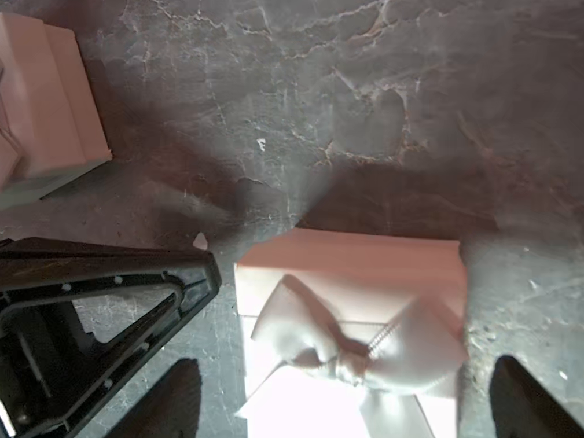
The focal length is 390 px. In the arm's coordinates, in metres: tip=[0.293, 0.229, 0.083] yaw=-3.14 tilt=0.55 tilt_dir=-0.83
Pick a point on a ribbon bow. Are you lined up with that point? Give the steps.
Ribbon bow: pixel (413, 354)
Spot straight below the gripper: (373, 337)
Offset right in the image: about 0.012 m
Offset up in the image: about -0.003 m
Image right, in the arm's axes = (cos(yaw), sin(yaw)) = (cos(-3.14), sin(-3.14)) = (-1.000, -0.002)
Image up, in the arm's axes = (-sin(yaw), cos(yaw)) = (0.002, -1.000)
Move = offset right * image right + offset up * image up = 0.012 * (-1.000, -0.002) + (-0.003) * (0.002, -1.000) = (-0.012, 0.003) m
Goal = tip + move = (0.293, 0.229) + (-0.012, 0.003) = (0.281, 0.232) m
Distance to move = sqrt((-0.012)^2 + 0.003^2) = 0.012 m
Lined up (within 0.02 m)? 0.012 < 0.02, so yes
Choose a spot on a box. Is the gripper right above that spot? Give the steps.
Box: pixel (367, 275)
Spot straight below the gripper: (373, 337)
Offset right in the image: about -0.004 m
Offset up in the image: about 0.016 m
Image right, in the arm's axes = (cos(yaw), sin(yaw)) = (cos(-3.14), sin(-3.14)) = (-1.000, -0.002)
Image up, in the arm's axes = (-sin(yaw), cos(yaw)) = (0.002, -1.000)
Move = offset right * image right + offset up * image up = -0.004 * (-1.000, -0.002) + 0.016 * (0.002, -1.000) = (0.004, -0.016) m
Goal = tip + move = (0.293, 0.229) + (0.004, -0.016) = (0.297, 0.213) m
Distance to move = sqrt(0.004^2 + (-0.016)^2) = 0.016 m
Lined up (within 0.02 m)? 0.016 < 0.02, so yes
